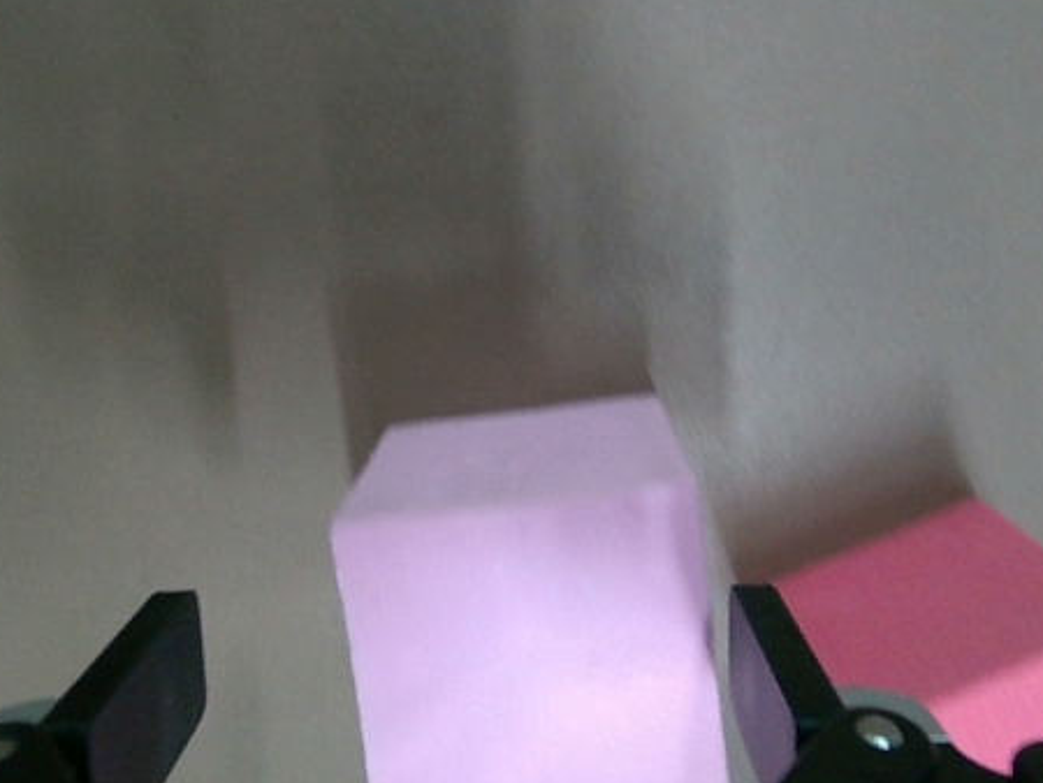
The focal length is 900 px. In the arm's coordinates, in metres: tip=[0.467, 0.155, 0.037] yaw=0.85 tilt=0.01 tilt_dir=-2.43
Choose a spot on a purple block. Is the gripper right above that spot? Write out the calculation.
Purple block: at (518, 547)
Going straight down, the gripper lands at: (468, 598)
Gap right in the image ~ 0.009 m
Gap up in the image ~ 0.019 m
Image right, in the arm's axes = (cos(yaw), sin(yaw)) = (cos(0.85), sin(0.85)) = (0.660, 0.751)
Image up, in the arm's axes = (-sin(yaw), cos(yaw)) = (-0.751, 0.660)
Move = gap right * image right + gap up * image up = 0.009 * (0.660, 0.751) + 0.019 * (-0.751, 0.660) = (-0.008, 0.019) m
Goal = tip + move = (0.467, 0.155) + (-0.008, 0.019) = (0.459, 0.174) m
Length of the move = sqrt((-0.008)**2 + 0.019**2) = 0.021 m
Lined up (within 0.02 m)? 0.021 >= 0.02, so no
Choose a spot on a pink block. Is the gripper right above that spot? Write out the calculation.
Pink block: at (956, 615)
Going straight down, the gripper lands at: (468, 598)
Gap right in the image ~ 0.094 m
Gap up in the image ~ -0.008 m
Image right, in the arm's axes = (cos(yaw), sin(yaw)) = (cos(0.85), sin(0.85)) = (0.660, 0.751)
Image up, in the arm's axes = (-sin(yaw), cos(yaw)) = (-0.751, 0.660)
Move = gap right * image right + gap up * image up = 0.094 * (0.660, 0.751) + (-0.008) * (-0.751, 0.660) = (0.068, 0.065) m
Goal = tip + move = (0.467, 0.155) + (0.068, 0.065) = (0.535, 0.220) m
Length of the move = sqrt(0.068**2 + 0.065**2) = 0.094 m
Lined up (within 0.02 m)? 0.094 >= 0.02, so no
